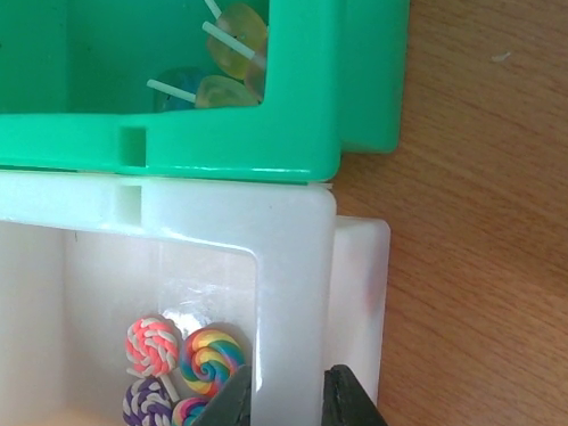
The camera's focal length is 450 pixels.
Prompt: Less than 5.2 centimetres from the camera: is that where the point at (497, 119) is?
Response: no

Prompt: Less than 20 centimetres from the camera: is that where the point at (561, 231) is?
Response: yes

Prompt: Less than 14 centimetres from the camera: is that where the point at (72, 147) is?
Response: yes

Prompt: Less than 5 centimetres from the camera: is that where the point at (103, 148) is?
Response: no

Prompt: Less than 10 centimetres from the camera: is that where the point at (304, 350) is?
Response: yes

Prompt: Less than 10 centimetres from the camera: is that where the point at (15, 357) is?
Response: no

